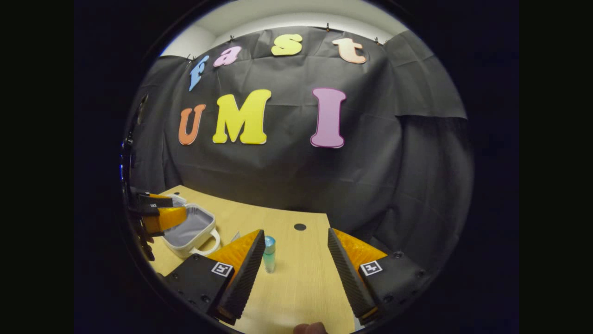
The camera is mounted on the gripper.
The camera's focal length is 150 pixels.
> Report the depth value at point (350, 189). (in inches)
28.8 inches.
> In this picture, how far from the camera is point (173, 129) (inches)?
27.7 inches.
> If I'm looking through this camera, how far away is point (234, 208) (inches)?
29.4 inches.
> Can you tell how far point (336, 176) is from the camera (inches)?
28.3 inches.
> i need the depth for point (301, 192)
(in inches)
29.7 inches.
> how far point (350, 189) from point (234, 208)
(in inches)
23.8 inches.
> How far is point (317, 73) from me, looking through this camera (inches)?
23.0 inches.
